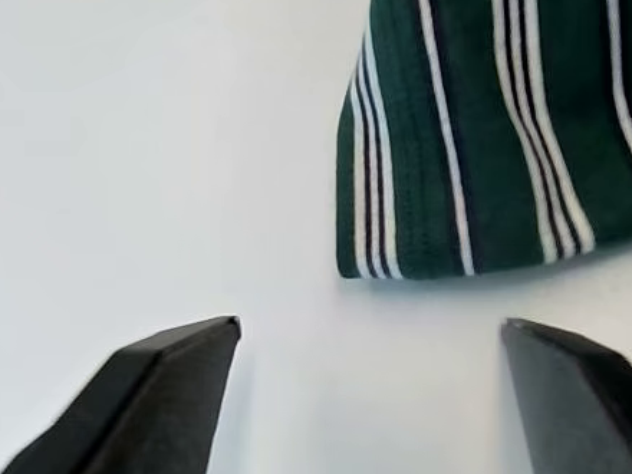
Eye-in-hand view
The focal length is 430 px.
For this image, is the camera closer to the spot at pixel (186, 260) or not, when compared with the spot at pixel (355, 282)?

No.

Of the spot at pixel (186, 236) and the spot at pixel (128, 461), is the latter farther from the camera?

No.

Along the viewing direction, how far away is the spot at pixel (605, 214)? Round it.

10 centimetres.

Say the depth of the spot at pixel (583, 346). Round it.

7 centimetres.

Estimate depth: the spot at pixel (316, 256). Round it.

13 centimetres.

how far is it the spot at pixel (128, 461) to the spot at pixel (583, 346)
Round it.

7 centimetres.

